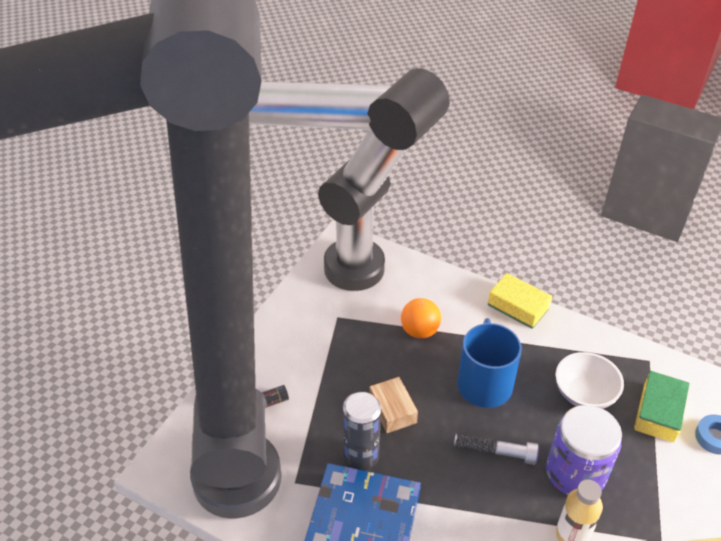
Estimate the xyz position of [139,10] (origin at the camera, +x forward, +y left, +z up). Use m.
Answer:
(3.418, 0.870, 1.021)

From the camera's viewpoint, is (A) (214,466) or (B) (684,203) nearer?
(A) (214,466)

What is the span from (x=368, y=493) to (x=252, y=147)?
1.788 metres

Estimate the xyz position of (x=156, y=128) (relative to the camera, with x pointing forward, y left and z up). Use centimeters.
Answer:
(290.1, 68.1, 47.5)

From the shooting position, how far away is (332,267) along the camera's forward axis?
1.537m

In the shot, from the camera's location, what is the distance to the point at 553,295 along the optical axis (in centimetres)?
239.3

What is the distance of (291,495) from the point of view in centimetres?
126.7

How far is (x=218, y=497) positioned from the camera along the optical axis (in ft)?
4.023

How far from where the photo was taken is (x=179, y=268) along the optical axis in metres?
2.455

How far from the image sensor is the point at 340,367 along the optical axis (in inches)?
56.19

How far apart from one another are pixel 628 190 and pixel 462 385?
1.344 meters

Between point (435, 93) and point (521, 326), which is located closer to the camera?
point (435, 93)

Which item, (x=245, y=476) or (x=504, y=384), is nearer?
(x=245, y=476)

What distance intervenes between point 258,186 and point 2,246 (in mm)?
766

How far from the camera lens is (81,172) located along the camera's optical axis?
2741 millimetres

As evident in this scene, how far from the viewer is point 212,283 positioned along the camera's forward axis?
923 mm

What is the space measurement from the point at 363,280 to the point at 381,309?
0.060m

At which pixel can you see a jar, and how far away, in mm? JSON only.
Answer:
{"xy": [583, 448], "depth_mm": 1190}

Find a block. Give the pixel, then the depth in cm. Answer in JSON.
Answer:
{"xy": [394, 405], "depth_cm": 133.8}
